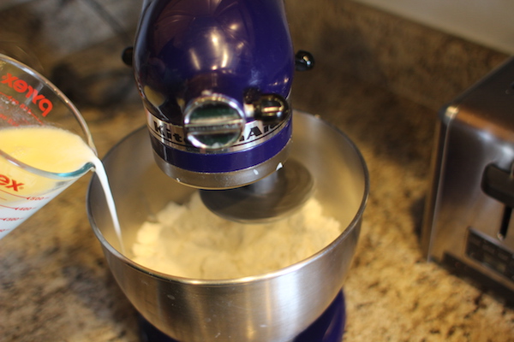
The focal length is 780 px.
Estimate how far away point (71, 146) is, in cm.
58.3
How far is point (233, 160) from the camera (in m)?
0.511
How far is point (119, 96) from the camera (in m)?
0.931
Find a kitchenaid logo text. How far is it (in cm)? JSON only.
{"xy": [180, 138], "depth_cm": 50.8}
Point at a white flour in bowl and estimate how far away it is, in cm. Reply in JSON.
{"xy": [229, 241], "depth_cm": 69.7}
